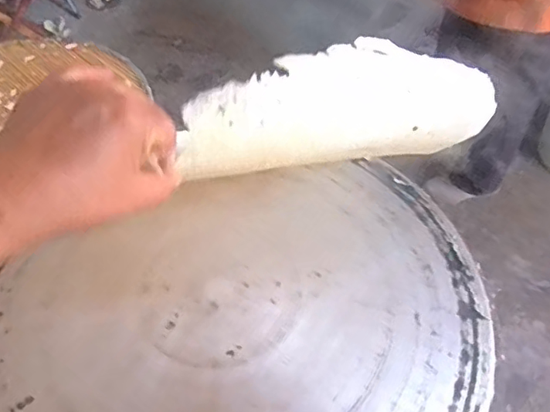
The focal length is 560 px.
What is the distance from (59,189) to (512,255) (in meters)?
1.568

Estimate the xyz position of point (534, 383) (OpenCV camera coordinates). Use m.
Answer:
(0.627, 0.428, 1.352)

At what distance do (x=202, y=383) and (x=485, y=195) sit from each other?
4.280 feet

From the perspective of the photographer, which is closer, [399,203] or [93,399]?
[93,399]

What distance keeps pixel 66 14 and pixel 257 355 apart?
7.555 feet

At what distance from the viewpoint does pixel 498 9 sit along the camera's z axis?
1150 millimetres

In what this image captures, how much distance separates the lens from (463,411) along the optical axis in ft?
1.942

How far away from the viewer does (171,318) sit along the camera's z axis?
2.118 ft

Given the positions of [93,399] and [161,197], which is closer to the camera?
[161,197]

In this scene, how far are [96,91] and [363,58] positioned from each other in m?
0.203

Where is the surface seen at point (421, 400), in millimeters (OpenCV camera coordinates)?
(156, 208, 597)

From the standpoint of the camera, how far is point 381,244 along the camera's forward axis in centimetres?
72.6

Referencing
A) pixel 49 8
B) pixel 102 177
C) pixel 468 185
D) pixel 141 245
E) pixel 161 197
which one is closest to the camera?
pixel 102 177

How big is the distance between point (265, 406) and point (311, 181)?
1.074 feet

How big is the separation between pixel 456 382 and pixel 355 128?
1.122 feet

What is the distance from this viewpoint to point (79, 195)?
263 mm

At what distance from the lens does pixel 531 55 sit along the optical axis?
129.4 centimetres

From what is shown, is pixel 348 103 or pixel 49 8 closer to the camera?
pixel 348 103

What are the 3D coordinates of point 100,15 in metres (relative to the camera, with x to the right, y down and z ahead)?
(-0.806, -0.884, 2.590)

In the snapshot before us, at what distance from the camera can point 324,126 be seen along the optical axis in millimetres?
404

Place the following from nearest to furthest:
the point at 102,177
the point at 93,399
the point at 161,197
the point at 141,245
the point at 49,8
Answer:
the point at 102,177
the point at 161,197
the point at 93,399
the point at 141,245
the point at 49,8

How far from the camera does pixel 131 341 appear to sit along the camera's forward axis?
628mm

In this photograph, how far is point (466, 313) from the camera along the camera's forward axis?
0.665 m
